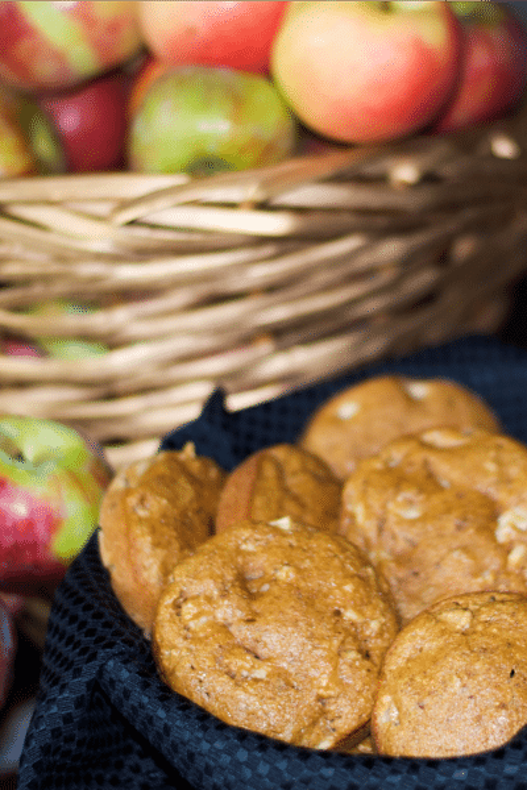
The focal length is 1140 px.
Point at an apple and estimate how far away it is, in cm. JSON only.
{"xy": [208, 123], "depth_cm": 47.3}
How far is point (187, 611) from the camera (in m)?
0.341
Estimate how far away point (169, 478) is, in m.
0.388
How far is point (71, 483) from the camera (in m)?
0.414
